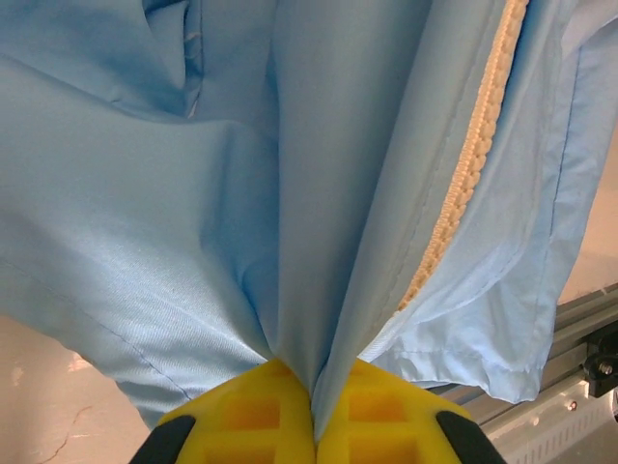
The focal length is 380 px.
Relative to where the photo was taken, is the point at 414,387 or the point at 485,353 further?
the point at 485,353

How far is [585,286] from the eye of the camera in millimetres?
358

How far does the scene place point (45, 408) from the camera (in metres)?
0.17

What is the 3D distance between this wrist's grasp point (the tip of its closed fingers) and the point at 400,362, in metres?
0.18

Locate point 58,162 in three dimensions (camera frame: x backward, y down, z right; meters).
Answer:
(-0.133, -0.024, -0.089)

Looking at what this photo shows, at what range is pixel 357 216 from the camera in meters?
0.08

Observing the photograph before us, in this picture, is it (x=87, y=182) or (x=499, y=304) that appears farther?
(x=499, y=304)

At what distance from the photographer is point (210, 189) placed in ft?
0.48

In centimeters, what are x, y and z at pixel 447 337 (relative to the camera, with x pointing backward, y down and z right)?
(-25.6, 7.2, 9.4)

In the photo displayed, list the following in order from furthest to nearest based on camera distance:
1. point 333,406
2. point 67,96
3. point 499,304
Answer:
point 499,304 → point 67,96 → point 333,406

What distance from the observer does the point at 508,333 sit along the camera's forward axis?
0.26 m

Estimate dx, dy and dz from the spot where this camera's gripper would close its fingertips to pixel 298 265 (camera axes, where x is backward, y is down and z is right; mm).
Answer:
(8, -27, -4)

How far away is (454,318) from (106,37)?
24.2 centimetres

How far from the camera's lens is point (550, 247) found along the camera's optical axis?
10.62 inches

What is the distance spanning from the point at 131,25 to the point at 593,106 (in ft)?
0.95

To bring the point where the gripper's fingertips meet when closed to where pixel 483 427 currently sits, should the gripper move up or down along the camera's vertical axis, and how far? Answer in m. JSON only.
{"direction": "down", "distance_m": 0.130}

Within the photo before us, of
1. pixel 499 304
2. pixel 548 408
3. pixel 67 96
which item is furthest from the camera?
pixel 548 408

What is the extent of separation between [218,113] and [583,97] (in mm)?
255

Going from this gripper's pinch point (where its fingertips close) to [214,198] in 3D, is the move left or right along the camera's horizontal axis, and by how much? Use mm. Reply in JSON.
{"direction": "left", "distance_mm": 38}

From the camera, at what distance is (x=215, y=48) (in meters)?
0.14

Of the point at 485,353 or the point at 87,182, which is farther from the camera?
the point at 485,353

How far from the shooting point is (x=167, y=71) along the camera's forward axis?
0.14 metres

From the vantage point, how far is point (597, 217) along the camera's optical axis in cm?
34.5

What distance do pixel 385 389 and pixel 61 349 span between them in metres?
0.15

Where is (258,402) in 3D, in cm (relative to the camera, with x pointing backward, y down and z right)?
(-7.3, 3.3, -1.0)

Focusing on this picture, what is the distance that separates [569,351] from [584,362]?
3.4cm

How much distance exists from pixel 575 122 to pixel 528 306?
5.24 inches
